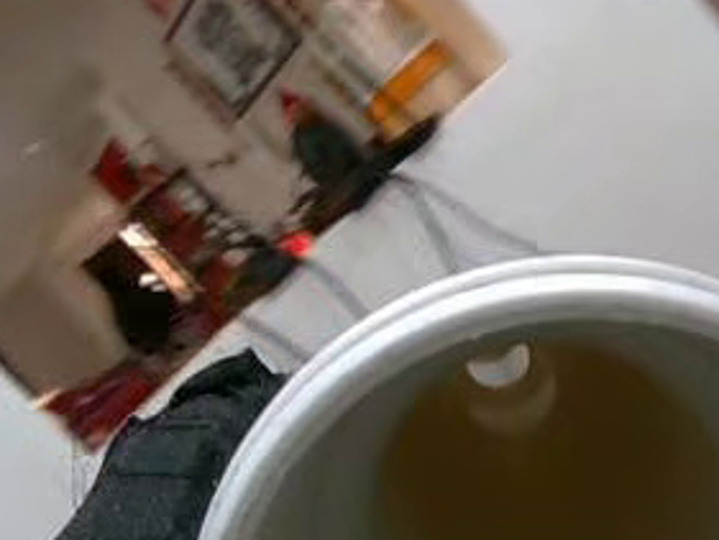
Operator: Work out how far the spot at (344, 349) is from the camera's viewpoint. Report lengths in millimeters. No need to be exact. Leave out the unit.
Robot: 63
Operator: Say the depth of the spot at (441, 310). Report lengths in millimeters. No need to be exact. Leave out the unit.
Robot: 61
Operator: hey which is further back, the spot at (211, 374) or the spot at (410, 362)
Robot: spot at (211, 374)
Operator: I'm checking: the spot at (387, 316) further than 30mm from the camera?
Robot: Yes.
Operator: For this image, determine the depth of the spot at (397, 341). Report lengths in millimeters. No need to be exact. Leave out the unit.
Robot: 61
